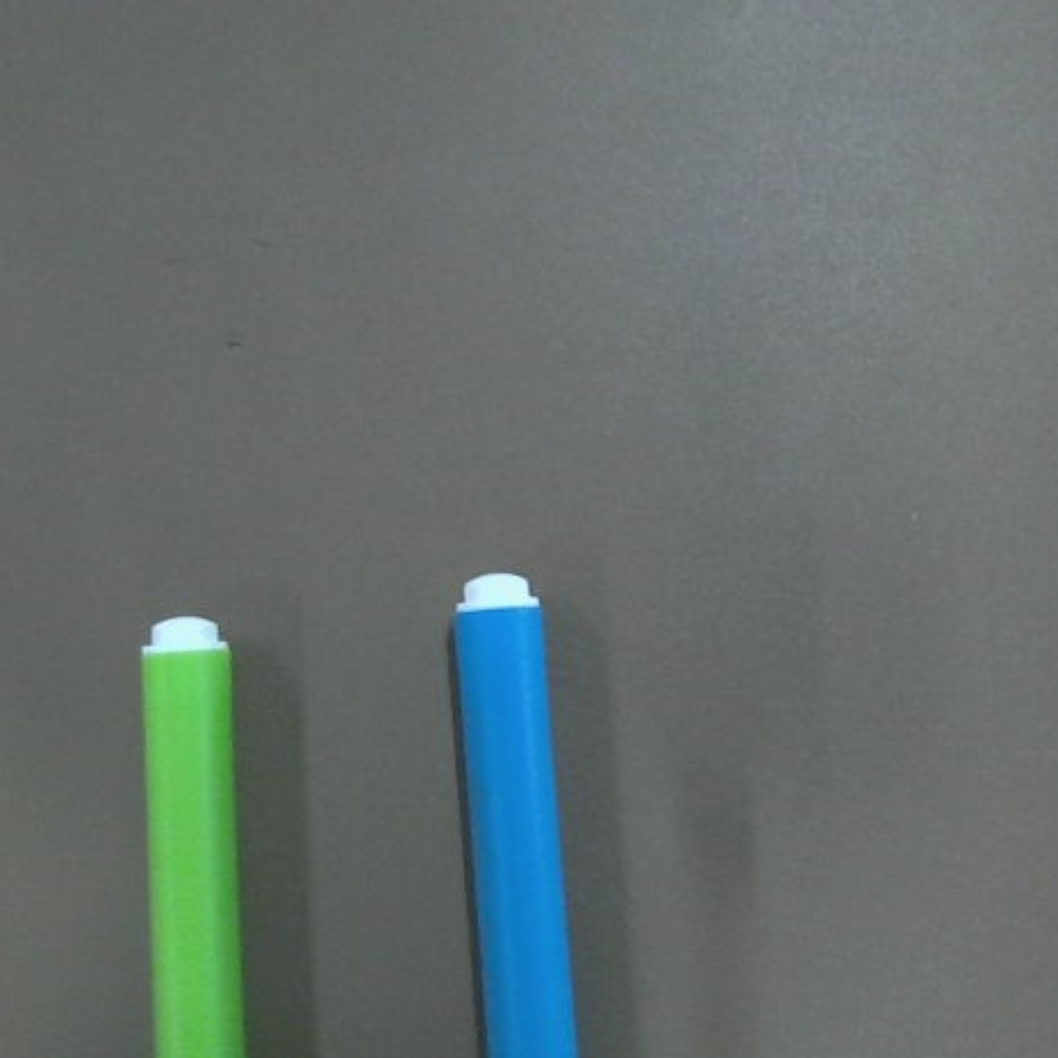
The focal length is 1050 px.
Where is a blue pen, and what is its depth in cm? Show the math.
Pixel: (497, 624)
Opposite edges: (472, 837), (558, 830)
Span in pixels = √((558 - 472)² + (837 - 830)²) = 86 px
True span ≈ 1.5 cm
Distance = focal length × true span / span in pixels = 1050 × 1.5 / 86 = 18.3 cm
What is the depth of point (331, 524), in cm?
20.4
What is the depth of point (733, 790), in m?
0.195
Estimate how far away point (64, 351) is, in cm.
21.0
